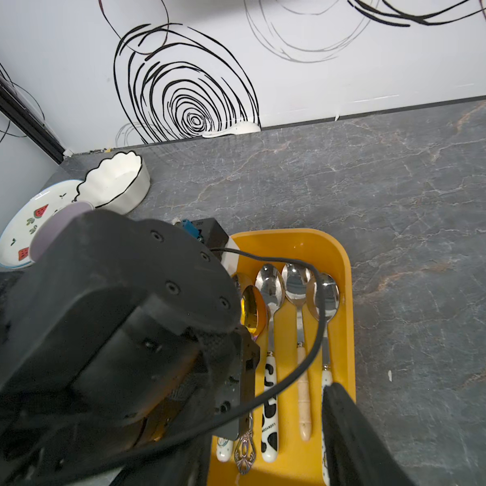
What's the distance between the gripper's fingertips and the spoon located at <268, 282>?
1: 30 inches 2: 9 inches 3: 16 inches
2
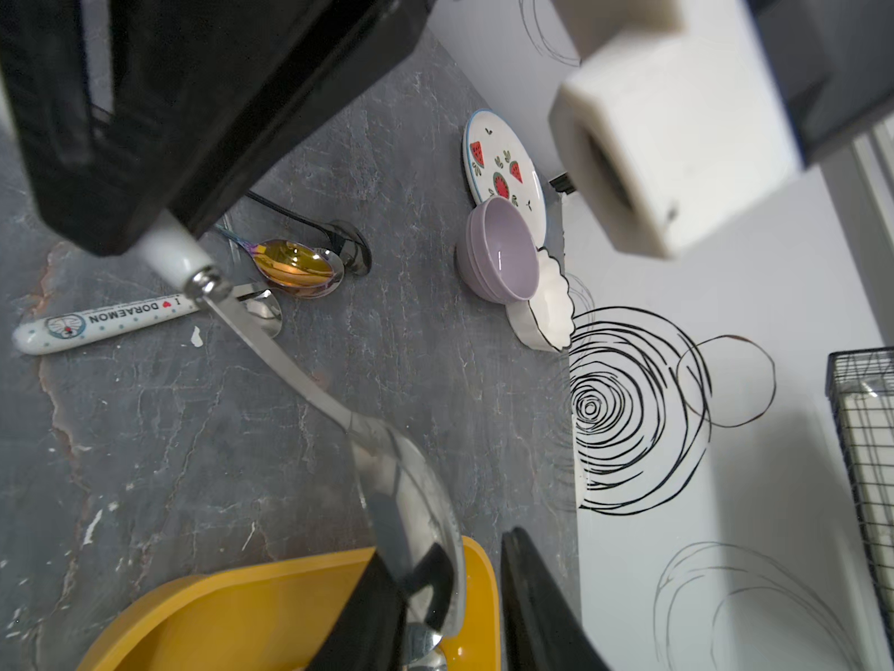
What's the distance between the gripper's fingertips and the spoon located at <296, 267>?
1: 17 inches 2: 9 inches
2
